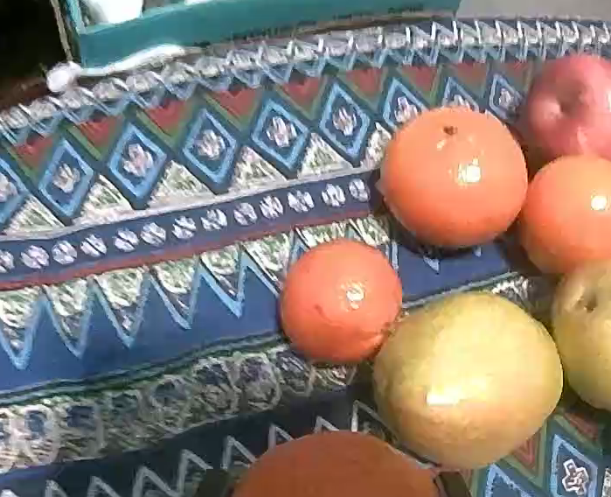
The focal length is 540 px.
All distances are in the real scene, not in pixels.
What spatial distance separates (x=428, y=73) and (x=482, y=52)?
0.159 feet

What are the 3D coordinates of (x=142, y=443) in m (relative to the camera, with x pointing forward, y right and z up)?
(0.186, -0.063, -0.071)

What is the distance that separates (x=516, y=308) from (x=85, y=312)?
16.8 centimetres

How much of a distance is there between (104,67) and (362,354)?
0.311 meters

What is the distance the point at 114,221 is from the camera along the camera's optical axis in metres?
0.237

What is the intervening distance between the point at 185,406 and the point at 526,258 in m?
0.181

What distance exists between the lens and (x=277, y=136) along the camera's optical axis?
0.273m

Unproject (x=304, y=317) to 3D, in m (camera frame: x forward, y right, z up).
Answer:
(0.194, 0.000, -0.025)

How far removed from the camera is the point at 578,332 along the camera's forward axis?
181mm

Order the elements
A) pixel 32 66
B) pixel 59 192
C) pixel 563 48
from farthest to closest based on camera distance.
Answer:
pixel 32 66
pixel 563 48
pixel 59 192

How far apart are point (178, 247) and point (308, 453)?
6.29 inches

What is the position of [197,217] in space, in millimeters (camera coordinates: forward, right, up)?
(248, -50, 15)

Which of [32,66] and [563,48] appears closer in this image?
[563,48]

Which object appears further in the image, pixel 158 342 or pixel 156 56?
pixel 156 56

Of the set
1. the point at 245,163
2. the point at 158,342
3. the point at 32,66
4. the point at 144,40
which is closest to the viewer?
the point at 158,342

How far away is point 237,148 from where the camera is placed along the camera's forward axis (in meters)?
0.268

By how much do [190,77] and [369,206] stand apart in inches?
4.62

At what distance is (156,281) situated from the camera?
0.744 ft

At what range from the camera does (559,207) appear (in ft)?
0.709

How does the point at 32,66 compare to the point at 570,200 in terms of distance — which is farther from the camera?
the point at 32,66

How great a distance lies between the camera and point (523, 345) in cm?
16.5

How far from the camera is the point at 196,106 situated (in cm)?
26.8

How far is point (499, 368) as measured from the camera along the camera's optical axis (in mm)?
161
